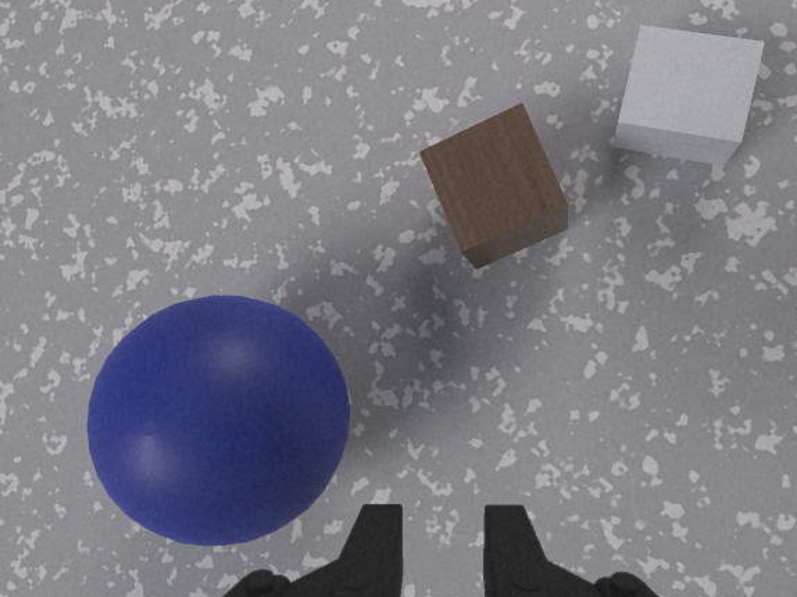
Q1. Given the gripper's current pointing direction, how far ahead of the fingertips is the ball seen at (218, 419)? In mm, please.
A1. 19 mm.

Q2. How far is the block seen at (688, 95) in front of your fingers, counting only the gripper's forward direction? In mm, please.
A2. 66 mm.

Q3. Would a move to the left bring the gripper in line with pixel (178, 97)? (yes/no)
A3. Yes.

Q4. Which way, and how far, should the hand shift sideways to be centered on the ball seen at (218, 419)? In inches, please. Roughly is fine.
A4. 2 in left.

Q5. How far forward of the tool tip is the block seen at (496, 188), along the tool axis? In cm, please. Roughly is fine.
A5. 6 cm.

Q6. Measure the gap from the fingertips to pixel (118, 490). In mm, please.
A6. 79 mm.

